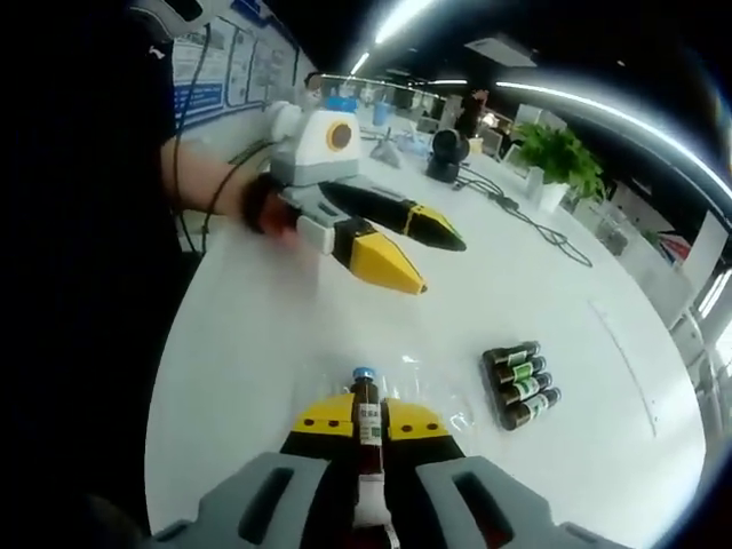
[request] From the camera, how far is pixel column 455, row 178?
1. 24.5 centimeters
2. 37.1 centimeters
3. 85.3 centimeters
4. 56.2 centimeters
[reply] 4
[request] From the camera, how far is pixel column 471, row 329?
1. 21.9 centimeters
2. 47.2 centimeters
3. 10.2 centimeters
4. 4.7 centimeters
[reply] 1
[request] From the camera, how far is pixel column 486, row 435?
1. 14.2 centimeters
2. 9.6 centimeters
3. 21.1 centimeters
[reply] 1
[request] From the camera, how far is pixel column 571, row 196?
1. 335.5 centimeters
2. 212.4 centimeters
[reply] 1
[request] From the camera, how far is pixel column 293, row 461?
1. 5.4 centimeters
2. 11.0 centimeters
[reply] 1
